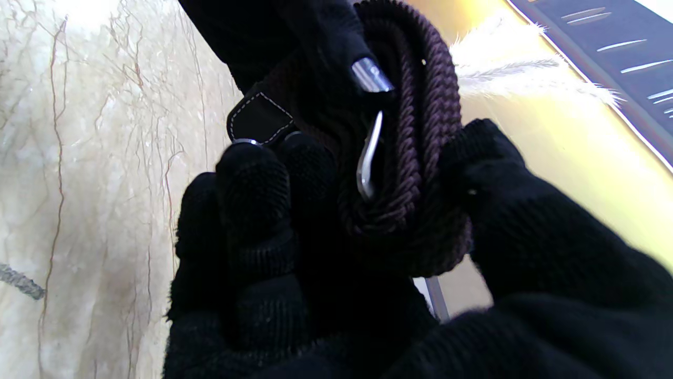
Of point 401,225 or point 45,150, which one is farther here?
point 45,150

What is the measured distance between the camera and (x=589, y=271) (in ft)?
0.175

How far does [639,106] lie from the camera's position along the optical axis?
45.6 cm

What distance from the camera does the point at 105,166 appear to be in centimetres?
25.7

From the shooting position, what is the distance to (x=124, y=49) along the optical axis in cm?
31.0

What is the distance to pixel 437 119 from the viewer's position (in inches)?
3.51

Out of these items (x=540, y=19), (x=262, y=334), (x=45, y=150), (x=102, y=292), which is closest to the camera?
(x=262, y=334)

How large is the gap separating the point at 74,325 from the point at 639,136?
2.346 feet

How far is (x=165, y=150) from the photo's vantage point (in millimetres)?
348

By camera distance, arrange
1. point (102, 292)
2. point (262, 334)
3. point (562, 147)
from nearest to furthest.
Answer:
point (262, 334) < point (102, 292) < point (562, 147)

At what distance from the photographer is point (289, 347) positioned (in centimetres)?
7.0

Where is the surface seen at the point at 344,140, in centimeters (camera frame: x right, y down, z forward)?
(0.3, -1.8, 10.3)

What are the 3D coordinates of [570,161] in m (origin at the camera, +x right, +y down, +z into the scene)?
(0.364, -0.044, 0.442)

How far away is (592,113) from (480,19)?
0.353 meters

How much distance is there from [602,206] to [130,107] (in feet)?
1.995

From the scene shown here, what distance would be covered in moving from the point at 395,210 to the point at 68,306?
252 mm

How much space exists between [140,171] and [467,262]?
417 millimetres

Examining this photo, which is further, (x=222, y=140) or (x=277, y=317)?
(x=222, y=140)

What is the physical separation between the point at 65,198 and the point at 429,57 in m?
0.270

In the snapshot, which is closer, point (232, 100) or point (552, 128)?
point (552, 128)

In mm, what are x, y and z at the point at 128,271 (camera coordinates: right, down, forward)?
(-190, 74, 259)

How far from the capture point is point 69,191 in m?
0.219

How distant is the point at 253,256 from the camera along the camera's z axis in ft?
0.251
